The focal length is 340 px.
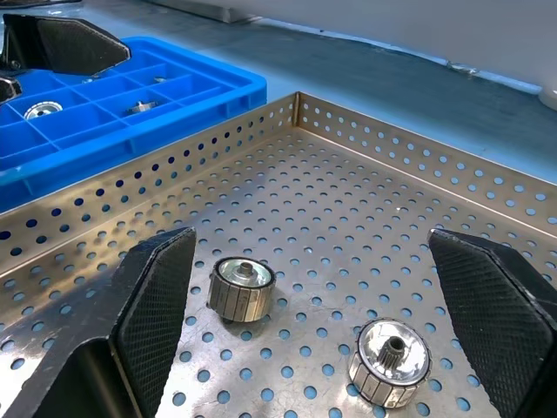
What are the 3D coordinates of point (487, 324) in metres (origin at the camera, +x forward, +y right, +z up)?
(0.074, 0.046, -0.025)

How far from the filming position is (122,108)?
1.118 feet

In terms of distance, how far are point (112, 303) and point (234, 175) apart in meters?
0.25

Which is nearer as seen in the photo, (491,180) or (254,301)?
(254,301)

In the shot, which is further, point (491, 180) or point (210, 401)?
point (491, 180)

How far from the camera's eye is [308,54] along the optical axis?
0.57 m

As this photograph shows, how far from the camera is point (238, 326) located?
0.19 m

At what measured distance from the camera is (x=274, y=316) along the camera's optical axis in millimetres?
197

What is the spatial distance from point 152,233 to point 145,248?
178 millimetres

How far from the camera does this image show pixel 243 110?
1.047ft

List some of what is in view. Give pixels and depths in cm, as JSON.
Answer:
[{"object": "rollers", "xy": [242, 287], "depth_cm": 17.8}]

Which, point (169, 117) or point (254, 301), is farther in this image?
point (169, 117)

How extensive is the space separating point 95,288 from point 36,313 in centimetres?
3.2

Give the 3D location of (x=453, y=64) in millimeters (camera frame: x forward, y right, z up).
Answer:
(531, 277, 228)

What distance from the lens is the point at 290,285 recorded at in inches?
8.42

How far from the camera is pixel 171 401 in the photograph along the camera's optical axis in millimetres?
161

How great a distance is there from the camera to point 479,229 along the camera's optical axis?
25.6cm

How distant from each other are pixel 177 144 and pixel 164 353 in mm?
220
